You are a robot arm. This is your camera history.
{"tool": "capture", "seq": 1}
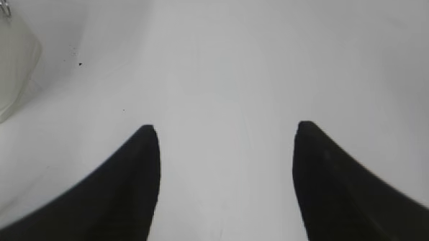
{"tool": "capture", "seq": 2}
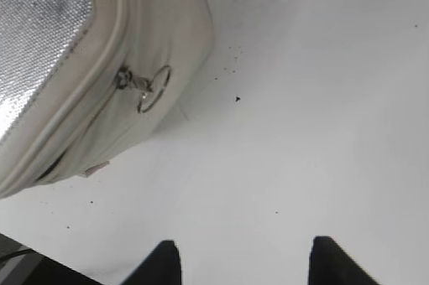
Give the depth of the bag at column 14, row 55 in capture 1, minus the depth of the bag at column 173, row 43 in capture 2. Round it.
13 cm

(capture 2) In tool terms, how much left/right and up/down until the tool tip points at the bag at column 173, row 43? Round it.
4 cm to the left; 5 cm up

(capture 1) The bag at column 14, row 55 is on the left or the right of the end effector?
left

